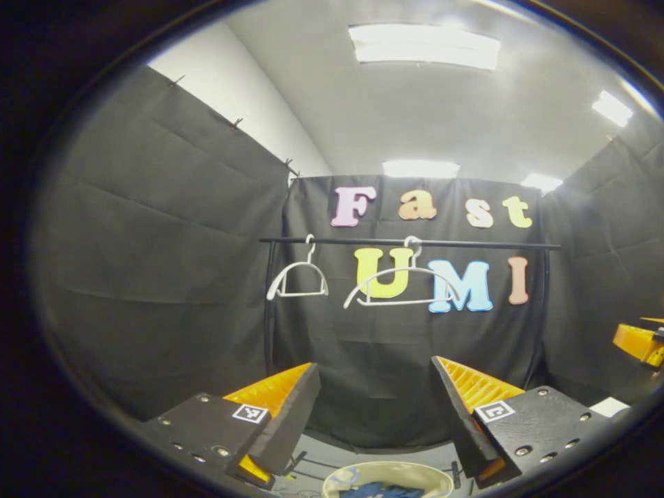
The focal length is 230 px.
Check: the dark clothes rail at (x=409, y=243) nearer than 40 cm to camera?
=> no
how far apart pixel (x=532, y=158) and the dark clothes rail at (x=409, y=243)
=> ~2814 mm
